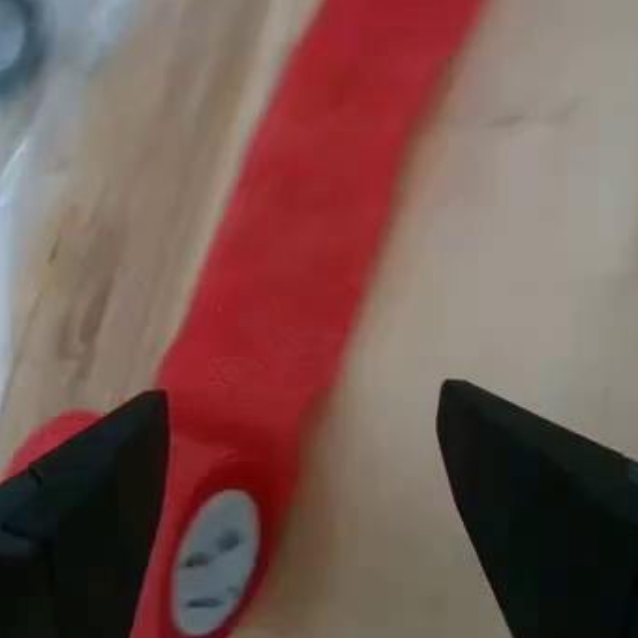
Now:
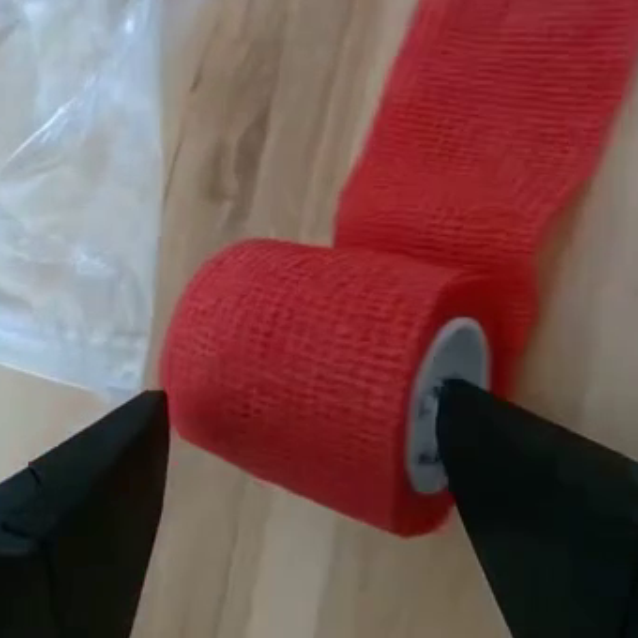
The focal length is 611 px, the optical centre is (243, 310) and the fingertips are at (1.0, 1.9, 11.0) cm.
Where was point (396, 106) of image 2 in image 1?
[204, 298]
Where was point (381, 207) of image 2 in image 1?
[188, 382]
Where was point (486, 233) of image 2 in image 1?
[261, 416]
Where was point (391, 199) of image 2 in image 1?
[195, 376]
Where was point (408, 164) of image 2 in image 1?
[209, 348]
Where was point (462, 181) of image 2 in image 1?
[247, 367]
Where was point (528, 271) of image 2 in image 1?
[290, 453]
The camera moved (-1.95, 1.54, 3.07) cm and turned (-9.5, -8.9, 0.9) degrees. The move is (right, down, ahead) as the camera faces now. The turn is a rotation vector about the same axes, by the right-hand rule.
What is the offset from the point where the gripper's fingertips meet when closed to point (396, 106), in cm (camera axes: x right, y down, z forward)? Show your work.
In image 1: (204, 298)
Lens distortion: small
With the camera's turn undone = (204, 298) rotated by (9.5, 8.9, -0.9) degrees = (298, 195)
Disparity in x = 298 - 396 = -98 px
Pixels from centre = 298 - 243 = 55 px
Depth = (focal length · move right - pixels from centre · move ahead) / disparity = (611 · (-1.95) - 55 · 3.07) / (-98) = (-1191.45 - 168.85) / (-98) = -1360.3 / (-98) = 13.9 cm
Right of the camera = (x - centre x) · depth / focal length = (396 - 243) · 13.9 / 611 = 3.5 cm
Down from the camera = (y - centre y) · depth / focal length = (106 - 310) · 13.9 / 611 = -4.6 cm
Offset = (right, down, depth) - fingertips = (3.5, -4.6, 13.9) - (1.0, 1.9, 11.0) = (2.5, -6.5, 2.9) cm
Between the fingers? no
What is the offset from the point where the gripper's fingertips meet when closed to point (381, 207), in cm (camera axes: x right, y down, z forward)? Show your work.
In image 1: (188, 382)
Lens distortion: small
With the camera's turn undone = (188, 382) rotated by (9.5, 8.9, -0.9) degrees = (284, 280)
Disparity in x = 284 - 381 = -97 px
Pixels from centre = 284 - 243 = 41 px
Depth = (focal length · move right - pixels from centre · move ahead) / disparity = (611 · (-1.95) - 41 · 3.07) / (-97) = (-1191.45 - 125.87) / (-97) = -1317.32 / (-97) = 13.6 cm
Right of the camera = (x - centre x) · depth / focal length = (381 - 243) · 13.6 / 611 = 3.1 cm
Down from the camera = (y - centre y) · depth / focal length = (207 - 310) · 13.6 / 611 = -2.3 cm
Offset = (right, down, depth) - fingertips = (3.1, -2.3, 13.6) - (1.0, 1.9, 11.0) = (2.1, -4.2, 2.6) cm
Between the fingers? no
